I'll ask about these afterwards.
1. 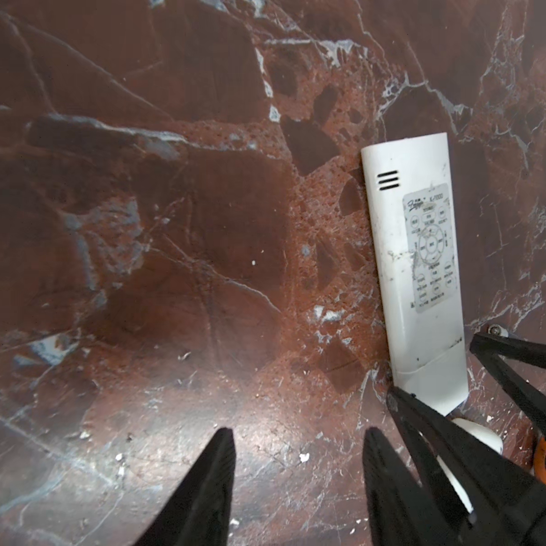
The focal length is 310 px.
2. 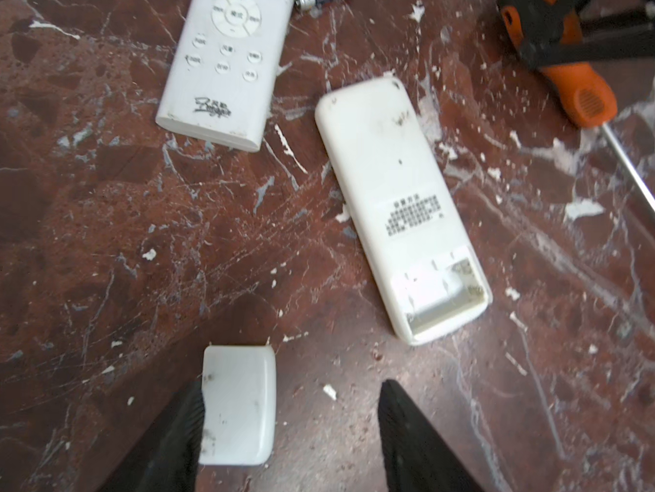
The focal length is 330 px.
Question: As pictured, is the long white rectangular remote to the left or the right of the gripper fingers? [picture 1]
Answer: right

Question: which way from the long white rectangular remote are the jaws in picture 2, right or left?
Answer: right

